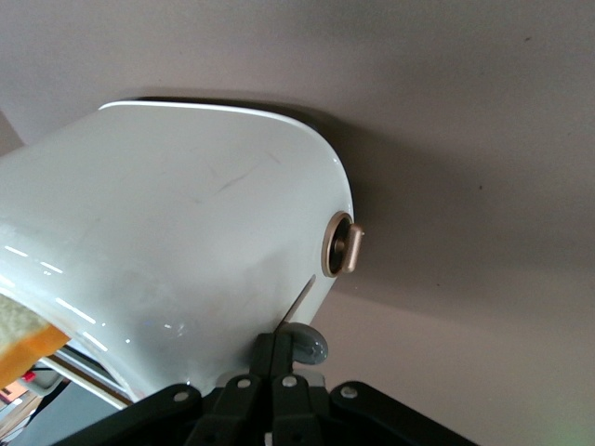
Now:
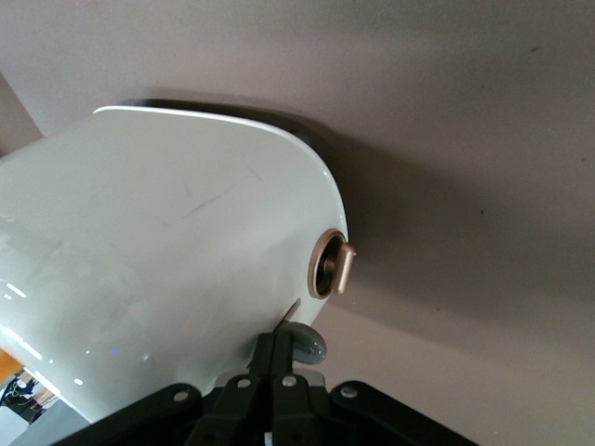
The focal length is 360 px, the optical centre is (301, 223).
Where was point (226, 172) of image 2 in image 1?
[251, 158]
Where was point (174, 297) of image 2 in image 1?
[222, 271]
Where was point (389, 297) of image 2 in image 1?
[391, 277]
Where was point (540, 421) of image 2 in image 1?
[532, 380]
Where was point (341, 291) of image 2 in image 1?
[351, 269]
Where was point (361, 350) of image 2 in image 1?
[362, 333]
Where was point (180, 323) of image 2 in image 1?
[230, 295]
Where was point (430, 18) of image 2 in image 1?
[436, 13]
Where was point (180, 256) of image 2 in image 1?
[223, 234]
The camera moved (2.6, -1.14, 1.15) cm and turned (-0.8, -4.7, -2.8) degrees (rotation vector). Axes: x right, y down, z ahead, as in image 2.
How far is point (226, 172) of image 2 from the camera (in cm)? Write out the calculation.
Same point in image 1: (251, 158)
Lens distortion: small
Corrected for the turn = (251, 158) rotated by (0.8, 4.7, 2.8) degrees = (284, 152)
Parallax in x = 284 - 226 = 58 px
Pixels from centre = 284 - 301 = -17 px
Depth = (focal length · move right - pixels from centre · move ahead) / parallax = (360 · 2.6 - (-17) · 1.15) / 58 = (936 - (-19.55)) / 58 = 955.55 / 58 = 16.5 cm
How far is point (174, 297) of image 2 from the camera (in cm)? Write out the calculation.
Same point in image 1: (222, 271)
Lens distortion: small
Corrected for the turn = (222, 271) rotated by (0.8, 4.7, 2.8) degrees = (250, 262)
Parallax in x = 250 - 174 = 76 px
Pixels from centre = 250 - 301 = -51 px
Depth = (focal length · move right - pixels from centre · move ahead) / parallax = (360 · 2.6 - (-51) · 1.15) / 76 = (936 - (-58.65)) / 76 = 994.65 / 76 = 13.1 cm
